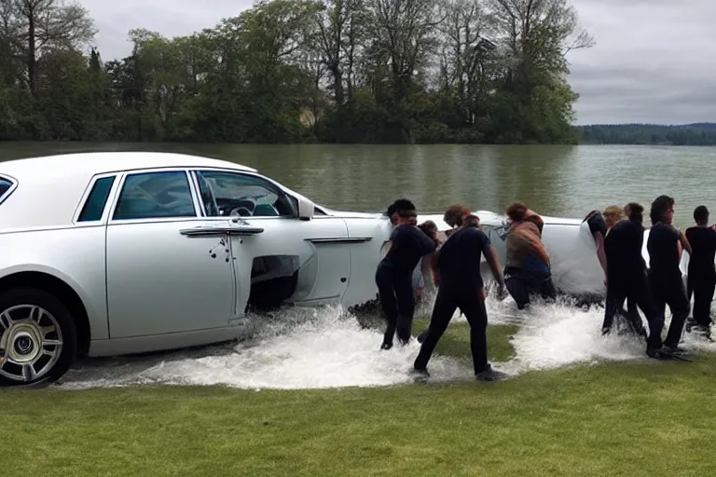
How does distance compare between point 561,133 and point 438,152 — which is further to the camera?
point 561,133

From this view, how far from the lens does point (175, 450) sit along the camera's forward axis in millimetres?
4250

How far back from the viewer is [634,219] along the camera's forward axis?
6.80 meters

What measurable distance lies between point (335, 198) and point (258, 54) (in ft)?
182

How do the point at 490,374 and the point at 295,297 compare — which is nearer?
the point at 490,374

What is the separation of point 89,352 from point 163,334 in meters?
0.57

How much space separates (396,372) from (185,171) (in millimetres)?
2476

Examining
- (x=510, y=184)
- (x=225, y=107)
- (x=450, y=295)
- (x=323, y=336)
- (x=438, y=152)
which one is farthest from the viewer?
(x=225, y=107)

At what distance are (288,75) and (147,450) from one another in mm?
78094

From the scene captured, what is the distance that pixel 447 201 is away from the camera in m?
26.6

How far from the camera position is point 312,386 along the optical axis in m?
5.70

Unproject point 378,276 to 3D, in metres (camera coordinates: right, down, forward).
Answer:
(0.18, 0.33, 6.68)

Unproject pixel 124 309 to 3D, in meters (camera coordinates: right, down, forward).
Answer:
(-1.78, 0.54, 5.76)

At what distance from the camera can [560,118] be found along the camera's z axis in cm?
7769

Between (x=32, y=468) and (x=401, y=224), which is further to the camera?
(x=401, y=224)

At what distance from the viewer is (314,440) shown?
4402mm

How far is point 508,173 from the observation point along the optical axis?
39156 millimetres

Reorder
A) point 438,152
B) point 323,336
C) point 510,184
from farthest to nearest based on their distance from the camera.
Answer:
point 438,152 > point 510,184 > point 323,336

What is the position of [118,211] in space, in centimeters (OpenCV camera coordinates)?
(-188, -21, 592)

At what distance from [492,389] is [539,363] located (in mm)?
902

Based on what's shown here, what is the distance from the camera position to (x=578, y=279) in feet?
28.7

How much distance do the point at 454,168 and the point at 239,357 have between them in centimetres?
3787

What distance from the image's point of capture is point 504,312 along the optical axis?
8.33 meters
